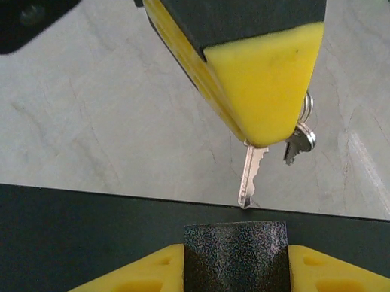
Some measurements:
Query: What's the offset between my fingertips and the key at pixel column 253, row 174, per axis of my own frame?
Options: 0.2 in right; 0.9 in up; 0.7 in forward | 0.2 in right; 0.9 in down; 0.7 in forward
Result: 0.2 in right; 0.9 in up; 0.7 in forward
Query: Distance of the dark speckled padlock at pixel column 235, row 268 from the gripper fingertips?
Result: 0.6 in
